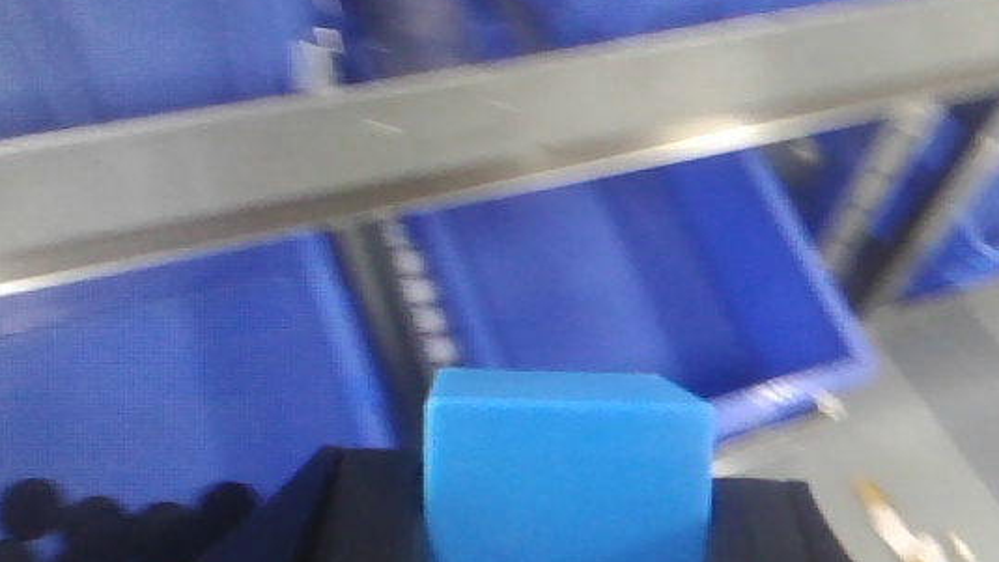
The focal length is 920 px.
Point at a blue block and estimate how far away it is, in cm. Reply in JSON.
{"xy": [568, 478], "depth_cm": 10.4}
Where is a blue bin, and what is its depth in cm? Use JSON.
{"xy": [680, 273], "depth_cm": 103.7}
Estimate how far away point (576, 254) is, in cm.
105.0
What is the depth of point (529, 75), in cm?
48.2
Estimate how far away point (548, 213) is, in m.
1.082
